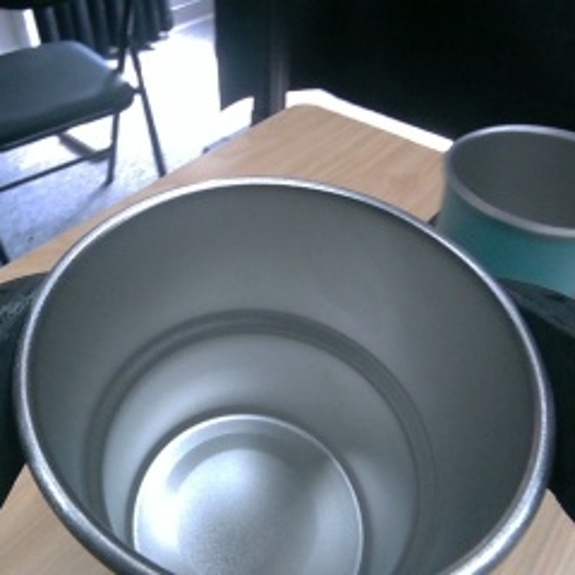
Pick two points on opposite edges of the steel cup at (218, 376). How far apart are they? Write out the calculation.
Physical span ≈ 7.0 cm
Endpoints: (17, 376), (542, 376)
Apparent span = 542 - 17 = 525 px
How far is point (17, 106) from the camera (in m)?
1.024
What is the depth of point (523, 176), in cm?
26.7
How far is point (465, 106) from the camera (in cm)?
119.9
